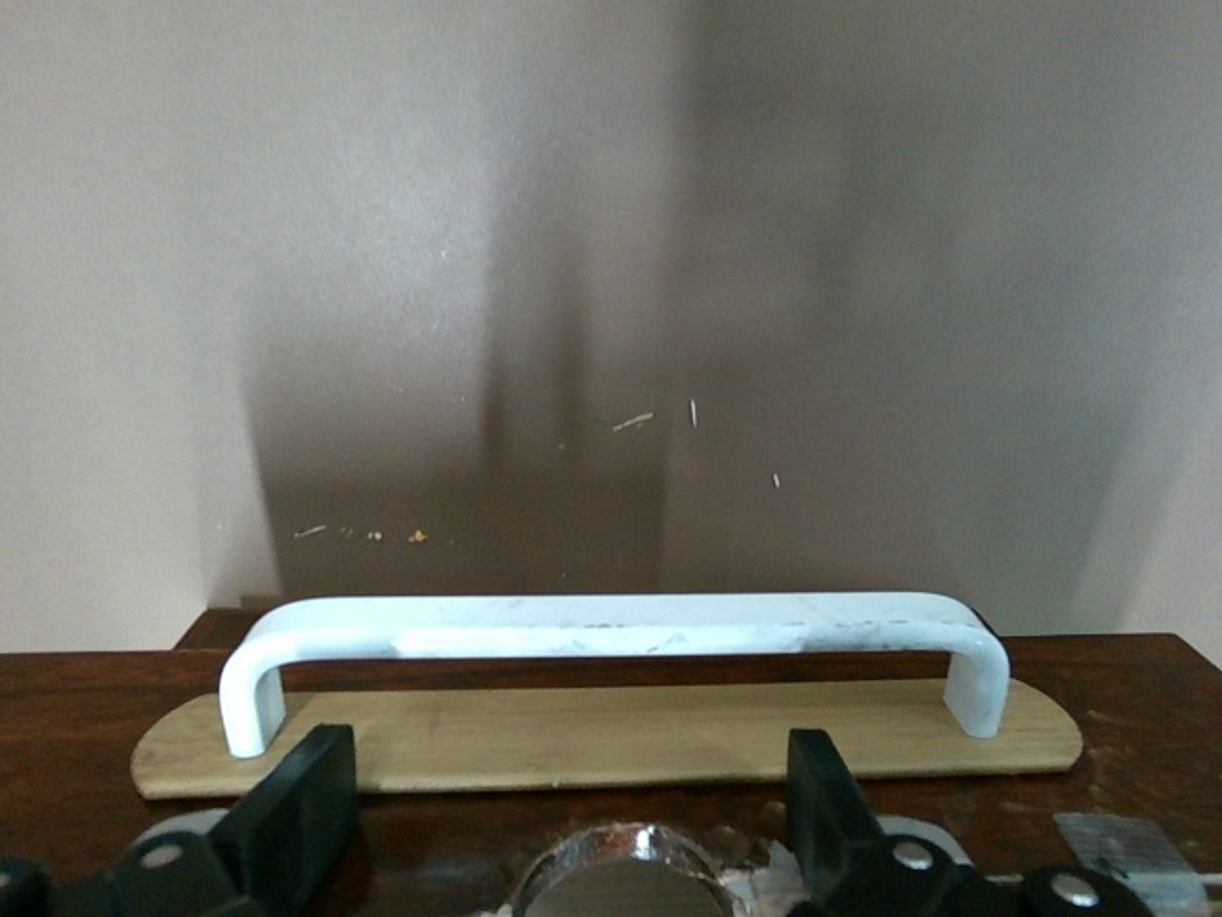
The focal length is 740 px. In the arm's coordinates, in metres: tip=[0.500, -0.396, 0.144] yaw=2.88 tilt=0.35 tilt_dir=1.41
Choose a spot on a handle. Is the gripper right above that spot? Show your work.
Handle: pixel (766, 621)
Going straight down, the gripper lands at: (570, 746)
Offset right in the picture: about 0.048 m
Offset up in the picture: about 0.015 m
Picture right, in the arm's axes = (cos(yaw), sin(yaw)) = (cos(2.88), sin(2.88)) = (-0.966, 0.259)
Picture up, in the arm's axes = (-sin(yaw), cos(yaw)) = (-0.259, -0.966)
Move = offset right * picture right + offset up * picture up = 0.048 * (-0.966, 0.259) + 0.015 * (-0.259, -0.966) = (-0.050, -0.002) m
Goal = tip + move = (0.500, -0.396) + (-0.050, -0.002) = (0.450, -0.398) m
Length of the move = sqrt((-0.050)^2 + (-0.002)^2) = 0.050 m
Lined up (within 0.02 m)? 0.050 >= 0.02, so no
